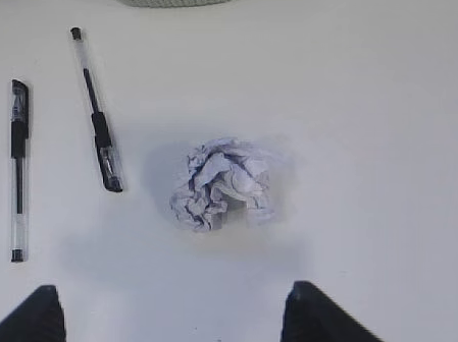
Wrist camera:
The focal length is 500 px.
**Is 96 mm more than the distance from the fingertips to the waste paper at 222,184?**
no

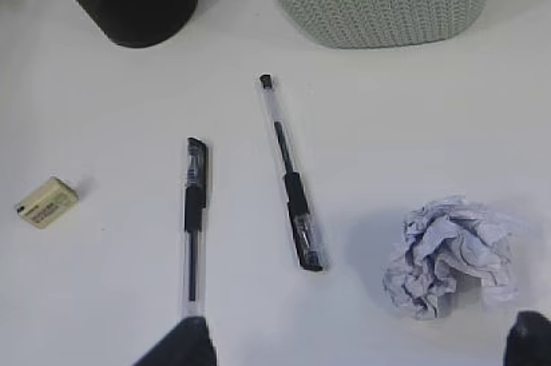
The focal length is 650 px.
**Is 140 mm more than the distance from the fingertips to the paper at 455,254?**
no

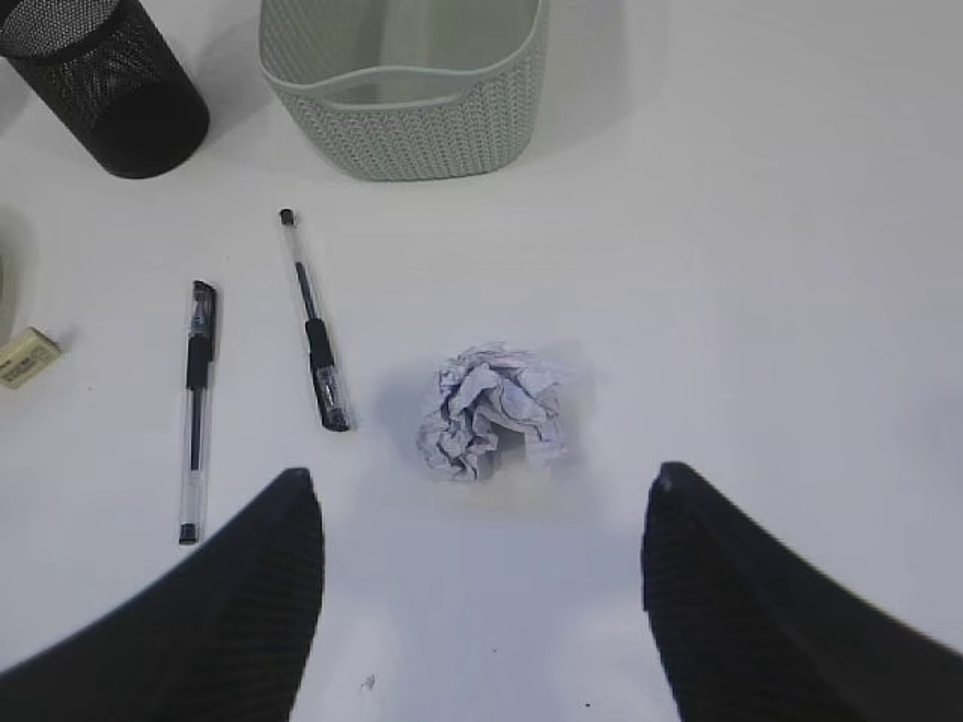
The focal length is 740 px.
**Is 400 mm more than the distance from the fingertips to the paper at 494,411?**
yes

